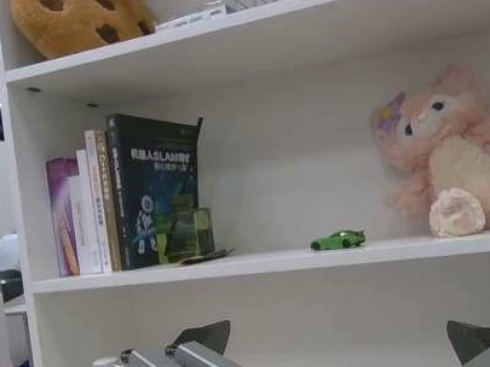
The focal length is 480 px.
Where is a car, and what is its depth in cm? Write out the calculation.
Location: (336, 239)
Edges: (311, 243), (365, 237)
Size in pixels = √((365 - 311)² + (243 - 237)²) = 54 px
Real size ≈ 7.9 cm
Depth = focal length × real size / size in pixels = 480 × 7.9 / 54 = 70.2 cm
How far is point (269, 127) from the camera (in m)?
0.90
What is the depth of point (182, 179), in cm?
90.2
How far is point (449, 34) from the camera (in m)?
0.78
